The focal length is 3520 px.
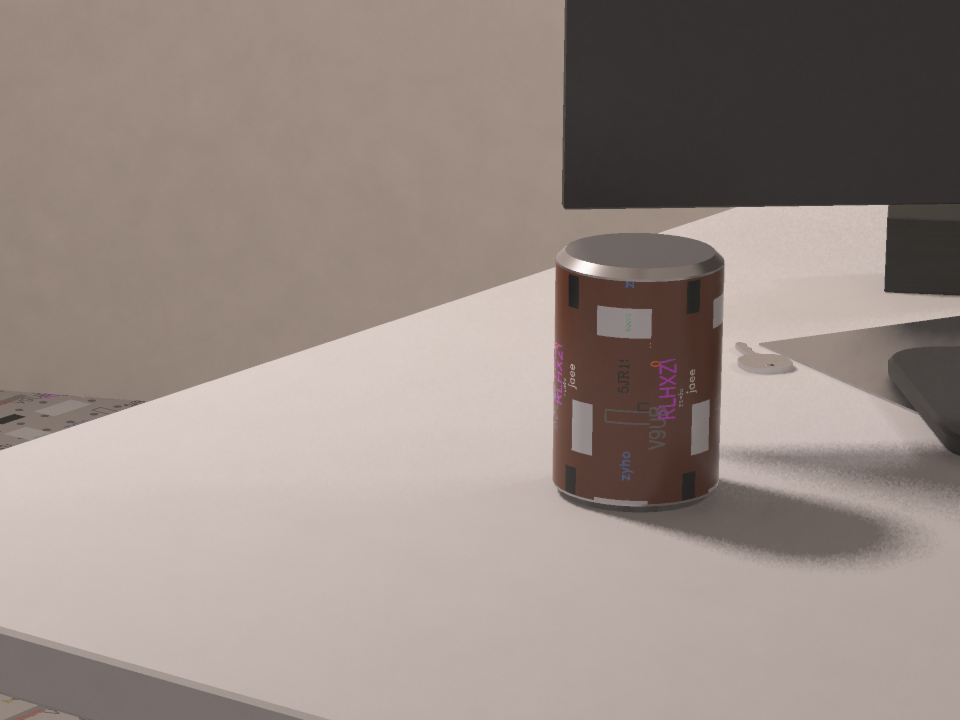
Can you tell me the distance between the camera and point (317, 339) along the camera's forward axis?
4.681 meters

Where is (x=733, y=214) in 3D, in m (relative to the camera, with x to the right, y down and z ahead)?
(0.151, -0.087, 2.097)

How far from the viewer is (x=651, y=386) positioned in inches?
59.80

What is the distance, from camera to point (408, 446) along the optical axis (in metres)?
1.631

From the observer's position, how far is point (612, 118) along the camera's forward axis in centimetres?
163.0

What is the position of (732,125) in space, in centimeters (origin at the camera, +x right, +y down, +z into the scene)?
(11.8, -10.9, 163.6)

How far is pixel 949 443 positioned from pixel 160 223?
3.142m

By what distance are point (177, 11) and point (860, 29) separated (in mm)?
3047

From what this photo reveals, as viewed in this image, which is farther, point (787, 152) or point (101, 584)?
point (787, 152)

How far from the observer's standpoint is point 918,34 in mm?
1634

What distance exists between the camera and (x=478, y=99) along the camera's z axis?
4.544 meters

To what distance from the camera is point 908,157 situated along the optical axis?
164.9 cm

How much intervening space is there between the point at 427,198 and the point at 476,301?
8.890 feet

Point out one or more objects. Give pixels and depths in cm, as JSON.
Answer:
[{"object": "can", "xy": [637, 371], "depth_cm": 151.7}]

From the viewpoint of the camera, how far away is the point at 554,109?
4.523 metres

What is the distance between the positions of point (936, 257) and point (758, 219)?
197mm

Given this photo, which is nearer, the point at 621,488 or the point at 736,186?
the point at 621,488

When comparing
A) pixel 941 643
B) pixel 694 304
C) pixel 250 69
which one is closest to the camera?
pixel 941 643
